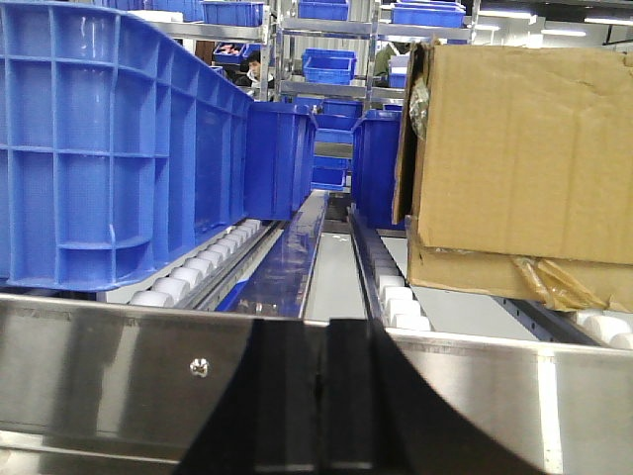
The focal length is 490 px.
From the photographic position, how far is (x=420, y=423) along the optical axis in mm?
74

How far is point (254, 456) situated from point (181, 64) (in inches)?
13.24

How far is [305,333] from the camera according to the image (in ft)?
0.327

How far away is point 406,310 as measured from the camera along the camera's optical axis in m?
0.350

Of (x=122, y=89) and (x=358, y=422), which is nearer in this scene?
(x=358, y=422)

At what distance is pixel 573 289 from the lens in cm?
38.9

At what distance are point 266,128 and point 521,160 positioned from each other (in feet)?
1.333

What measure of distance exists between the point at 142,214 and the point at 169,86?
3.60 inches

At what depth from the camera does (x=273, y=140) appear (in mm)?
708

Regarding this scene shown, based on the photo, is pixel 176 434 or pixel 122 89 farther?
pixel 122 89

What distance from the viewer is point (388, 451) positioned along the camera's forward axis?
0.073 metres

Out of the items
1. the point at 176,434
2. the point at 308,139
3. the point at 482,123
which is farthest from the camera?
the point at 308,139

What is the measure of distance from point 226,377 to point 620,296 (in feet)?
1.072

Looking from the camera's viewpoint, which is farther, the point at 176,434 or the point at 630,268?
the point at 630,268

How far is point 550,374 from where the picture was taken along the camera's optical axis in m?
0.225

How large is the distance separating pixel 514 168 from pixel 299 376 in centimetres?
34.0

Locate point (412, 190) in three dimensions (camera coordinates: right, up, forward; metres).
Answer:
(0.081, 0.027, 0.410)

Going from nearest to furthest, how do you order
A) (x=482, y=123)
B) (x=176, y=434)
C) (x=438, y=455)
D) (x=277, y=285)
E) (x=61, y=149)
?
(x=438, y=455)
(x=176, y=434)
(x=61, y=149)
(x=277, y=285)
(x=482, y=123)

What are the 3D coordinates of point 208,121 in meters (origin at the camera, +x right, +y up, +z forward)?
(-0.104, 0.096, 0.465)

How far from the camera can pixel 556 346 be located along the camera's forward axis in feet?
0.740

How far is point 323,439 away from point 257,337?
30 millimetres

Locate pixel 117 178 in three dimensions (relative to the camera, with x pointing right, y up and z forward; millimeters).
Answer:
(-121, 26, 295)

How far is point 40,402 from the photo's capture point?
0.700ft
